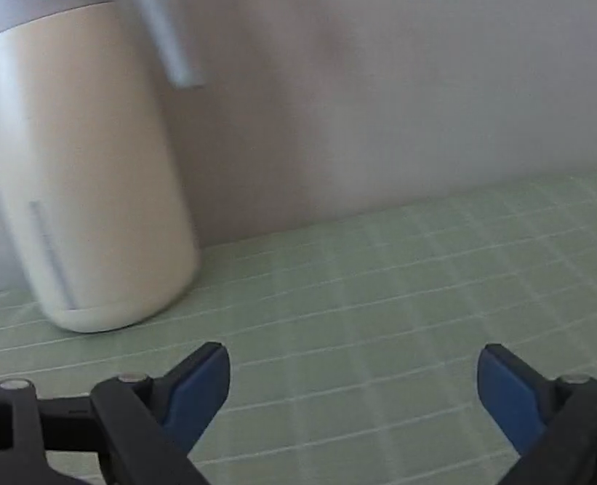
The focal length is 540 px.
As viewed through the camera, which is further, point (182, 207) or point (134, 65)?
point (182, 207)

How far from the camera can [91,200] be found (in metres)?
0.315

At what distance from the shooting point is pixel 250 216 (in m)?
0.462

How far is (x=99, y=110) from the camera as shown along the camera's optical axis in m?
0.305

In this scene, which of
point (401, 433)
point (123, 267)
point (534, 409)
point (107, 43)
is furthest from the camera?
point (123, 267)

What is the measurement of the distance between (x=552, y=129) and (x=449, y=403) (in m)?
0.317

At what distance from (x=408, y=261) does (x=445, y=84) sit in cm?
16.7

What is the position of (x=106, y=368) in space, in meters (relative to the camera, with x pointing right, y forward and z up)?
(-0.118, 0.312, -0.077)

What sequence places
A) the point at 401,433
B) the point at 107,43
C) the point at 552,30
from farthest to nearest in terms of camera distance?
1. the point at 552,30
2. the point at 107,43
3. the point at 401,433

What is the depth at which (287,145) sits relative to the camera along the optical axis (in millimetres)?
440

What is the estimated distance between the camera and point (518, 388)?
0.100 m

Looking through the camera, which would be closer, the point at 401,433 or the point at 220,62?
the point at 401,433

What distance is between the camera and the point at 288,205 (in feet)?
1.508

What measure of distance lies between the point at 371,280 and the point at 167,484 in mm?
289

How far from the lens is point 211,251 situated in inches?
17.11

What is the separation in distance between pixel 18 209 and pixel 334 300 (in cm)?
21.3

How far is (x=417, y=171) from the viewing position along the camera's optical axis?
45.4 cm

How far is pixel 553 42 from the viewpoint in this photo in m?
0.413

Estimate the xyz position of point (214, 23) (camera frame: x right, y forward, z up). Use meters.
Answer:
(-0.068, 0.398, 0.170)

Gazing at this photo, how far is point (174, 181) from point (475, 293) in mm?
212

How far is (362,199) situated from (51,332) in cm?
27.4

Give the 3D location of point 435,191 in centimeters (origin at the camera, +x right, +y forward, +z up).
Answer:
(11.9, 46.3, 4.4)

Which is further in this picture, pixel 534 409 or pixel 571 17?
pixel 571 17
